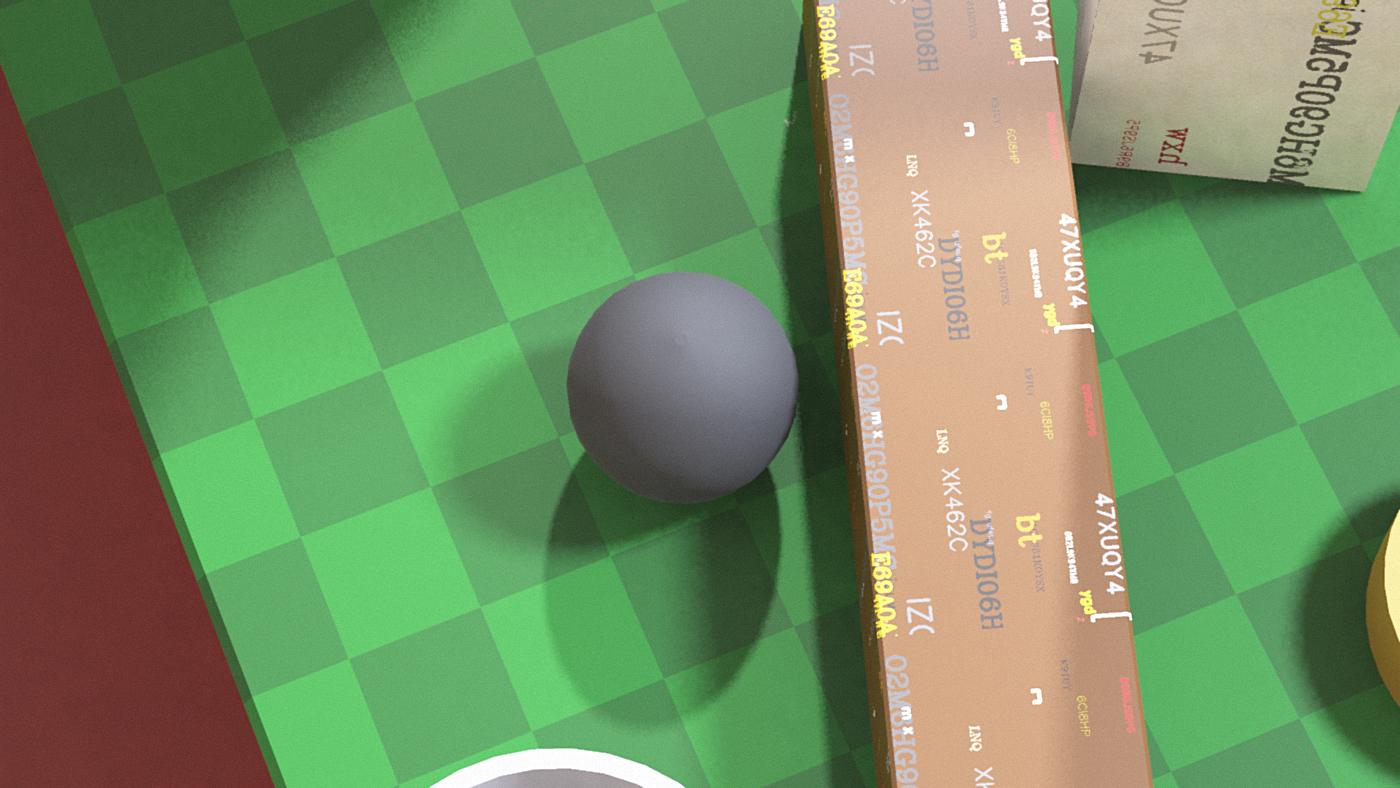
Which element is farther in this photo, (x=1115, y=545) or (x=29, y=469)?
(x=29, y=469)

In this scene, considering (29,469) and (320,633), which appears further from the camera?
(29,469)

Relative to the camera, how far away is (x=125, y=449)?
4.564 ft

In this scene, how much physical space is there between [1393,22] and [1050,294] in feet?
0.254

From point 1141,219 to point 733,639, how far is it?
0.387 feet

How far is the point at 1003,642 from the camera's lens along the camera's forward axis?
565mm

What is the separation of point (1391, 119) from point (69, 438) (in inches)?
34.58

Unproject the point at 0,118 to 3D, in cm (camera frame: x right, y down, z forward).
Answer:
(-31.1, -12.2, 145.4)

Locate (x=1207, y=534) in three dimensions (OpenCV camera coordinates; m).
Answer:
(0.095, 0.026, 0.614)

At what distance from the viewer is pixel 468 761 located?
598mm

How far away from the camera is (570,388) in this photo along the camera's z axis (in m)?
0.598

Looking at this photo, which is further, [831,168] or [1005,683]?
[831,168]

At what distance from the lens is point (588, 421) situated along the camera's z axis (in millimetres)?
592

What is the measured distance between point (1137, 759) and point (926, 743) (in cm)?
3.6

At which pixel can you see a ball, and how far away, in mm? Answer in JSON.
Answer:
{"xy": [682, 387], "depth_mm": 582}

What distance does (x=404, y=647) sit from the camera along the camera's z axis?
606mm

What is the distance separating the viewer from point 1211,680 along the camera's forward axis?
1.978 ft

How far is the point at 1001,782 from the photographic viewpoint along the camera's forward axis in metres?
0.556
